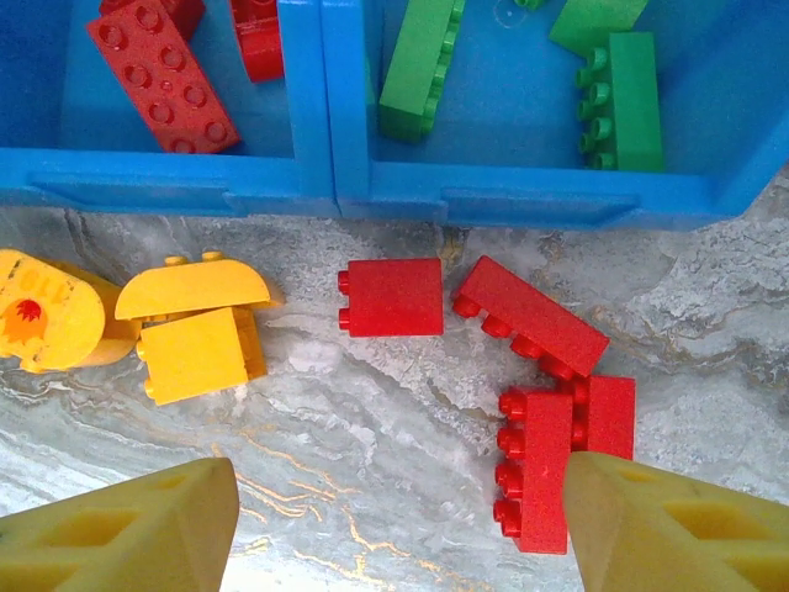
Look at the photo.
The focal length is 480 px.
Shifting the gripper to the camera's left: is that moving closer to the yellow block at (x=199, y=352)?

yes

If I widen the canvas only on the side where the yellow block at (x=199, y=352) lies relative to the gripper, do I extend the right or left edge?

left

If the robot grabbed at the view's centre and missed the curved yellow brick at (x=191, y=287), on which side of the curved yellow brick at (x=191, y=287) did that attempt land, right or left?

right

